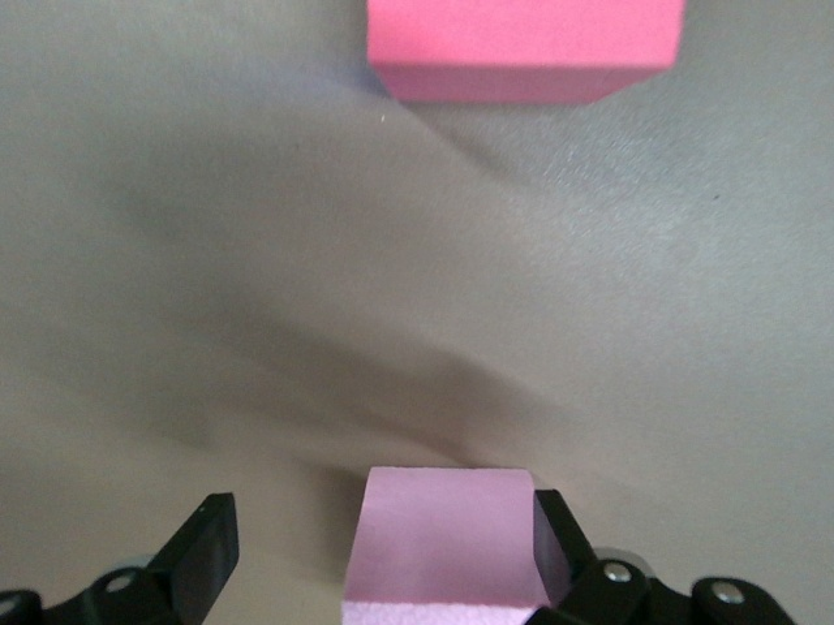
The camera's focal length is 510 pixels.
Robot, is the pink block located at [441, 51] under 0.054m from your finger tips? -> nope
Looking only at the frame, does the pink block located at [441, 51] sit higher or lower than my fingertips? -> higher
